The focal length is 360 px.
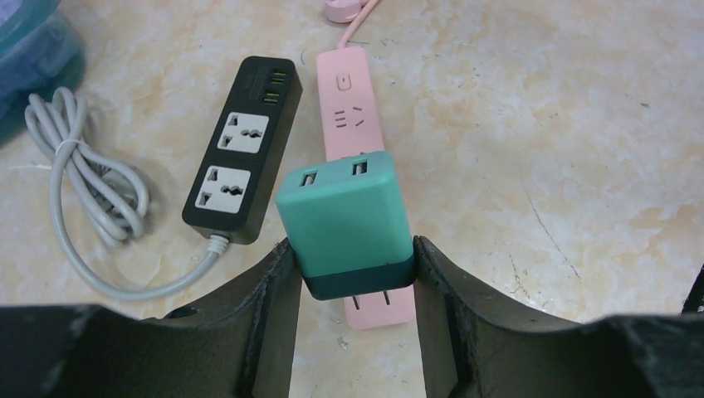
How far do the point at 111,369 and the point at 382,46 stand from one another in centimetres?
35.6

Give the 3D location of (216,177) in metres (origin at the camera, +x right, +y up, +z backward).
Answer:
(-0.107, 0.016, -0.269)

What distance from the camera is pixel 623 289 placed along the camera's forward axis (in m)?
0.25

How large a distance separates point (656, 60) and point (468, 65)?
16.9cm

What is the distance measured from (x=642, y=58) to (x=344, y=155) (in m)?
0.29

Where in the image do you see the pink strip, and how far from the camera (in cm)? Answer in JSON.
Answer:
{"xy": [353, 108], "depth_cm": 28.4}

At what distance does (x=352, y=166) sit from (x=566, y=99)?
0.27m

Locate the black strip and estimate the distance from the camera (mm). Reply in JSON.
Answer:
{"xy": [245, 149], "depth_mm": 273}

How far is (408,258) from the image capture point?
0.12 meters

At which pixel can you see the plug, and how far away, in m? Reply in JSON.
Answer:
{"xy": [344, 220], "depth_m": 0.115}

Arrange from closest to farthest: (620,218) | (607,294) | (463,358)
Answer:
(463,358)
(607,294)
(620,218)

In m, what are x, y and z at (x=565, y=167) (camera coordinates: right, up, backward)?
(0.167, 0.026, -0.286)

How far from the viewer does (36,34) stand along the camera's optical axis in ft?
1.03

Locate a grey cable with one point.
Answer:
[83, 174]

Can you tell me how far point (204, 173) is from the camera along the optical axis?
0.27m

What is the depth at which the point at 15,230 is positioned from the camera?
29.1 centimetres

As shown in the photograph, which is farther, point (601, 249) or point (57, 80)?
point (57, 80)

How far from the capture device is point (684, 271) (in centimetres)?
24.9

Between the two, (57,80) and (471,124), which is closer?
(471,124)

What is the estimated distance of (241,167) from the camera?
268mm

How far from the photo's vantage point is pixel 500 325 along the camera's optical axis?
6.2cm
